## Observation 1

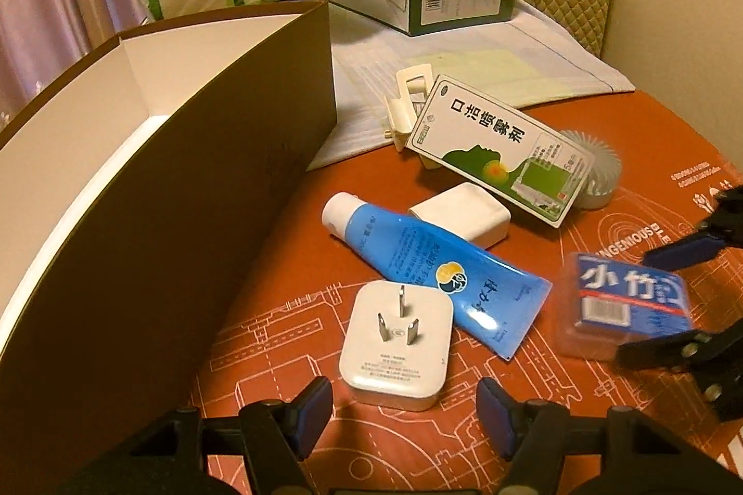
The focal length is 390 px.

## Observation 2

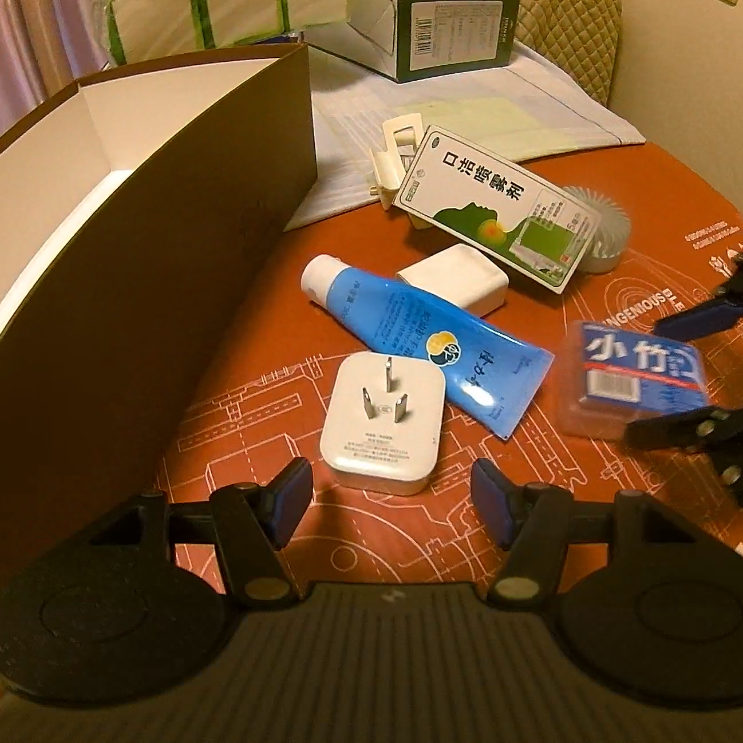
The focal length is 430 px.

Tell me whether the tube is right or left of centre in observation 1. right
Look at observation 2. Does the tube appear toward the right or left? right
